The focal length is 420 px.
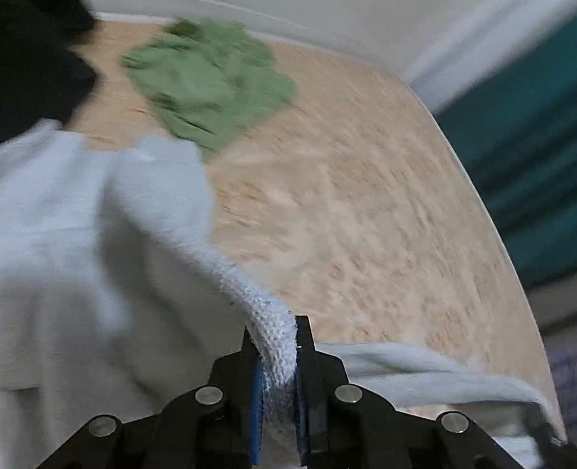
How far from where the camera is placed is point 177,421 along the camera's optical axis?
68mm

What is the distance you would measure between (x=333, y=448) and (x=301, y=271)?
0.355m

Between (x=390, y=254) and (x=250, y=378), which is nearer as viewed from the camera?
(x=250, y=378)

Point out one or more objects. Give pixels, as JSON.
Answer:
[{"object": "white garment", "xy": [61, 245]}, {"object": "table", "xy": [371, 217]}]

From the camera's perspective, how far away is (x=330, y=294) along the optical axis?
0.432 metres

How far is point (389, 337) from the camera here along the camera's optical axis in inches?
17.96

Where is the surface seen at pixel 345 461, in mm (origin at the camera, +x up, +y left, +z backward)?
(-45, -11, -69)

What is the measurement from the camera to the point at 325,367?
9.2 centimetres

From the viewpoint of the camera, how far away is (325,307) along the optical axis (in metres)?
0.419

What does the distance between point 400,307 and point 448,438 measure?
44.7 cm

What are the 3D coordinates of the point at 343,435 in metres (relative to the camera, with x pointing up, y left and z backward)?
(-0.040, -0.011, -0.071)

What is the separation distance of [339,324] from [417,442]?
360 mm

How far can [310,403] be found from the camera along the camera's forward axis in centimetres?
7.8

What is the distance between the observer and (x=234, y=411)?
2.94 inches

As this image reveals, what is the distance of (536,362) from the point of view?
669 mm

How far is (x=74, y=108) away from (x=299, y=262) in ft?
0.946
